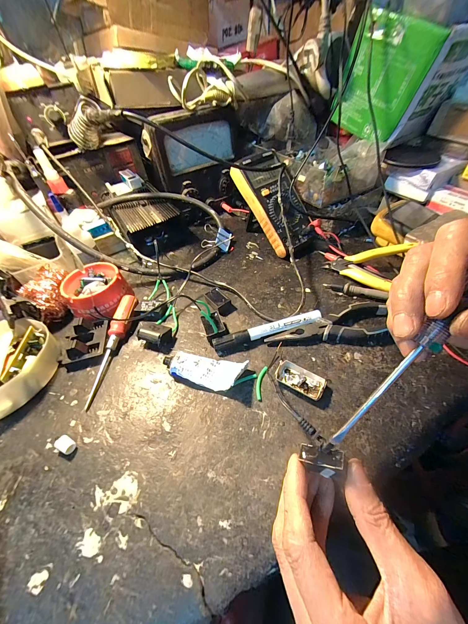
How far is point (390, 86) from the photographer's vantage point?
36.4 cm

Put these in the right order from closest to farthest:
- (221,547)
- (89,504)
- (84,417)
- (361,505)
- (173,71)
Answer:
1. (361,505)
2. (221,547)
3. (89,504)
4. (84,417)
5. (173,71)

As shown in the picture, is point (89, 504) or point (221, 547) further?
point (89, 504)

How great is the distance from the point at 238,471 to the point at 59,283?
33.2 cm

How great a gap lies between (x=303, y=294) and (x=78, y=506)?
30.8 cm

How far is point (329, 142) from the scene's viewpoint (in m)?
0.454

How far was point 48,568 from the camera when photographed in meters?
0.184

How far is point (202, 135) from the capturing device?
453 millimetres

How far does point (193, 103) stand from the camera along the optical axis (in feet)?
1.363

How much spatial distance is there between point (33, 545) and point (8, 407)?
132 mm

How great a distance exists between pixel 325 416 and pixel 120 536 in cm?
19.6

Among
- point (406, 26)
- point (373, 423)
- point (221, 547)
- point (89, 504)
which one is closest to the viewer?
point (221, 547)

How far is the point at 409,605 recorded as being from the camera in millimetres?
131

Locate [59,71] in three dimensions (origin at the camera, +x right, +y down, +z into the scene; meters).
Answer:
(-0.323, -0.446, 0.463)

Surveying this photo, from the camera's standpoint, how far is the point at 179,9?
44.9 centimetres

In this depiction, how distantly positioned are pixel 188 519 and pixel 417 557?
151 millimetres

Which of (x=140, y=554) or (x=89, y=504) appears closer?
(x=140, y=554)

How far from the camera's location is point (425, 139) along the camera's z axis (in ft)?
1.392

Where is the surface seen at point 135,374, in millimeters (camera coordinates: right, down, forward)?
(-114, 73, 289)

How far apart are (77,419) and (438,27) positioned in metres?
0.625

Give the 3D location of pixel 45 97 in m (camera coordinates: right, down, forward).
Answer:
(-0.325, -0.369, 0.430)

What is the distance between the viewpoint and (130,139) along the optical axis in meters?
0.512

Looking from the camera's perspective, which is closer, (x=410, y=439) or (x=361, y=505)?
(x=361, y=505)
